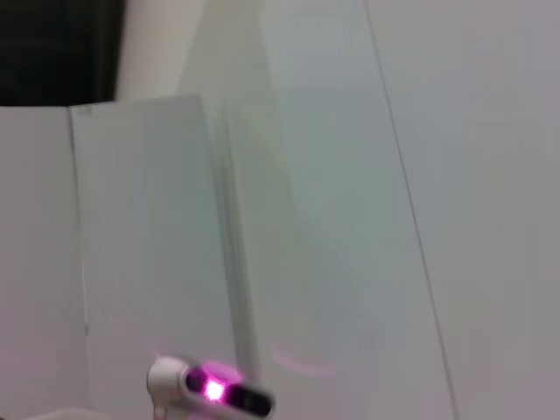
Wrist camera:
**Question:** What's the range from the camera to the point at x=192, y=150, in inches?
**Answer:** 56 in.

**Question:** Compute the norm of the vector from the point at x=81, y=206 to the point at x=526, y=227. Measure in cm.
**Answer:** 113 cm.

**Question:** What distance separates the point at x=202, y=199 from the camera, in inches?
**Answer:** 55 in.

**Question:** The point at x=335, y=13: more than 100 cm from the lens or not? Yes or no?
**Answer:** No.

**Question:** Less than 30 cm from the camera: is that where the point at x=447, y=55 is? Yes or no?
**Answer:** No.

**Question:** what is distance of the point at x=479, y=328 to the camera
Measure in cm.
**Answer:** 59 cm.

